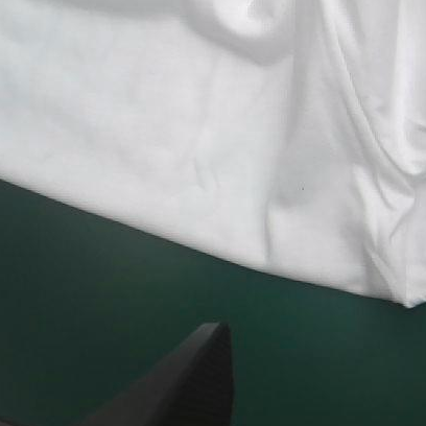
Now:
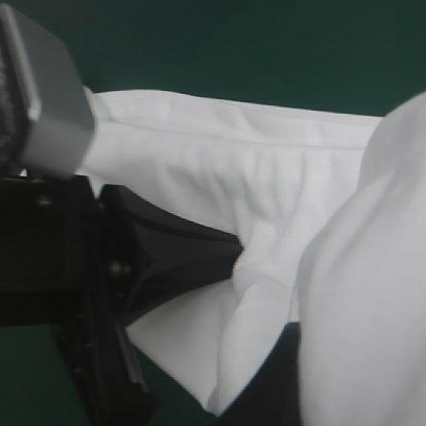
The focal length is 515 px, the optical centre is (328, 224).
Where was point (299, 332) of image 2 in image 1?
on the gripper
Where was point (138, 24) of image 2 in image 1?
out of view
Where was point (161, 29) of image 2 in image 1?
out of view
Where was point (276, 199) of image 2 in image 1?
out of view
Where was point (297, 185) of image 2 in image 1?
out of view
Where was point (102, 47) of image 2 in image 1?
out of view
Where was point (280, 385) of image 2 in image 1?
on the gripper
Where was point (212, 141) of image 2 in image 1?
out of view
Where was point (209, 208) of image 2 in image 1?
out of view
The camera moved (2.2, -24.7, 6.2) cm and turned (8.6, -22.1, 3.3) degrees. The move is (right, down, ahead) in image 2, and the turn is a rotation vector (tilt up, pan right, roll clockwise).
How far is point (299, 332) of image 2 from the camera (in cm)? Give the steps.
In image 1: it moves with the camera, so can't triangulate
Depth by eye ≈ 11.1 cm
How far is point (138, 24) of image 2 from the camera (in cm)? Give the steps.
In image 1: out of view, so can't triangulate
Depth by eye ≈ 39.5 cm
